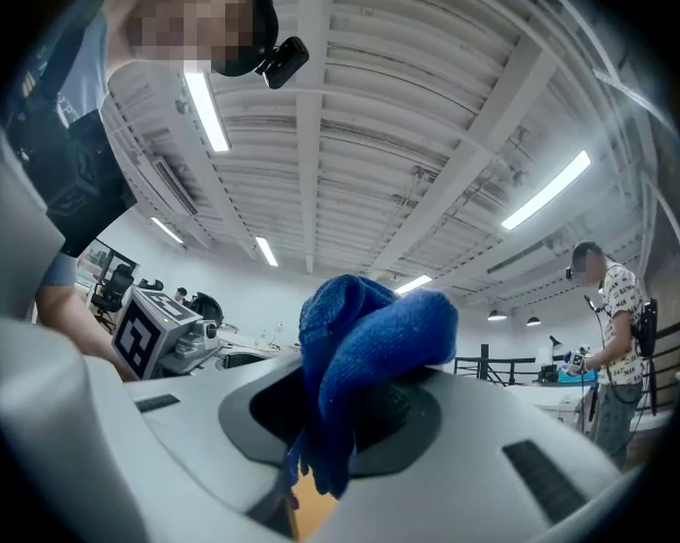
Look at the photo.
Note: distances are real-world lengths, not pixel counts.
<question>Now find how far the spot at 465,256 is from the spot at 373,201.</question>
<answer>216 centimeters</answer>
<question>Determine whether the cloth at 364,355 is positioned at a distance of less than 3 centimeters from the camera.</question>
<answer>no</answer>
